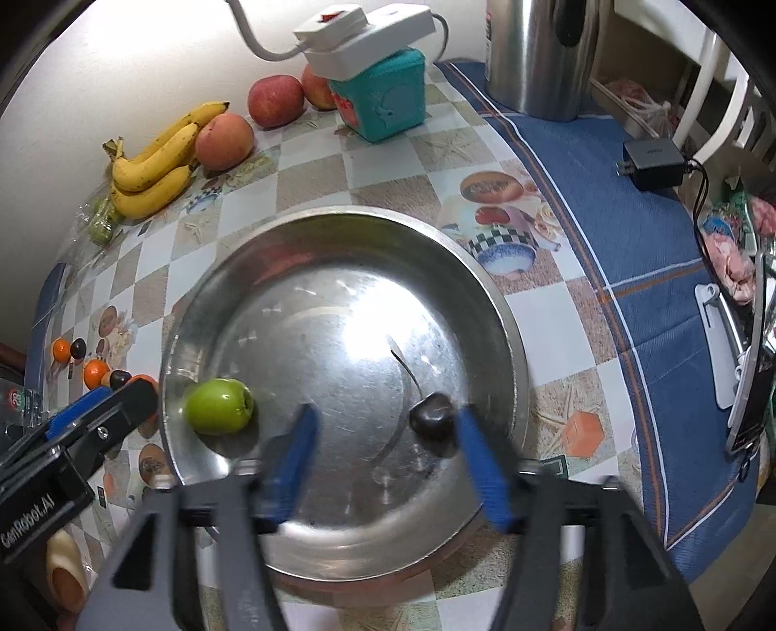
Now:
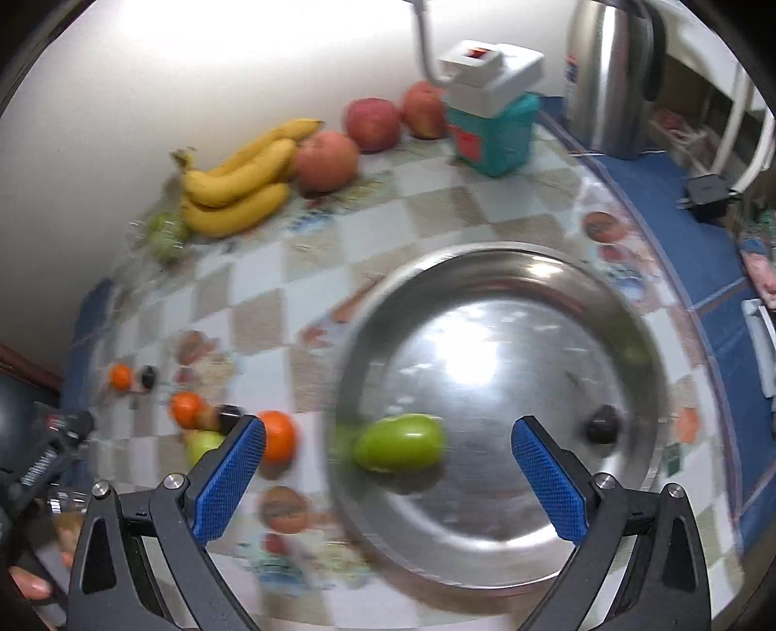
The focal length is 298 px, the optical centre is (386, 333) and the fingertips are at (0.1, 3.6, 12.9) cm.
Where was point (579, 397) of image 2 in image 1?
[411, 382]
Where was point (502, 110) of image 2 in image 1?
[362, 71]
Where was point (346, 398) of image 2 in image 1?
[179, 364]
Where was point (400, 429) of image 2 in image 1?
[210, 392]
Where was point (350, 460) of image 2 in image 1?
[183, 421]
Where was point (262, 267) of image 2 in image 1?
[160, 245]
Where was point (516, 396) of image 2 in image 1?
[336, 374]
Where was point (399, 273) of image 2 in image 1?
[233, 247]
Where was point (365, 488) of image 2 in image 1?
[195, 449]
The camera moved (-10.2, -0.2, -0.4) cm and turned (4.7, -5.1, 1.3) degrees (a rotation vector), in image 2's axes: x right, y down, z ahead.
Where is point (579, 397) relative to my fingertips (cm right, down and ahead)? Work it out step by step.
Match in image 1: (411, 382)
Lens distortion: too large to triangulate
Estimated depth ~ 17.1 cm
Right of the camera ~ 13.4 cm
Down from the camera ~ 4.4 cm
Offset = (right, down, depth) - fingertips = (13.4, 4.4, 17.1) - (0.1, 3.6, 12.9) = (13.3, 0.8, 4.2) cm
Between the fingers? no
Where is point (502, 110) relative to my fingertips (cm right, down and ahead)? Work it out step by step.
Match in image 1: (362, 71)
Lens distortion: too large to triangulate
Estimated depth ~ 18.6 cm
Right of the camera ~ 9.8 cm
Down from the camera ~ -18.9 cm
Offset = (right, down, depth) - fingertips = (9.8, -18.9, 18.6) - (0.1, 3.6, 12.9) = (9.7, -22.5, 5.7) cm
Between the fingers? no
